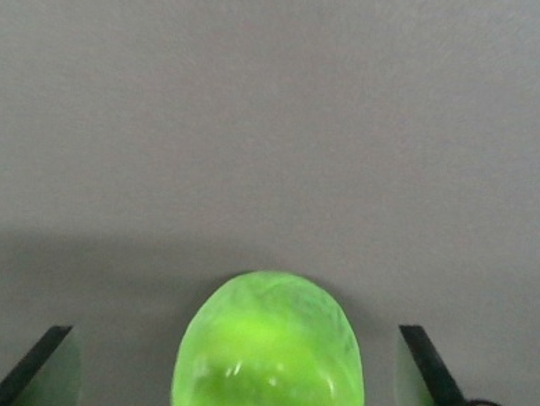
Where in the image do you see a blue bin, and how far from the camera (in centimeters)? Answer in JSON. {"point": null, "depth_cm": null}
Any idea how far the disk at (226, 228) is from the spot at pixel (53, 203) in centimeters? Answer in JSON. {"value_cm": null}
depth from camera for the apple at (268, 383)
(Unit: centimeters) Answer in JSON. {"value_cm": 18.5}
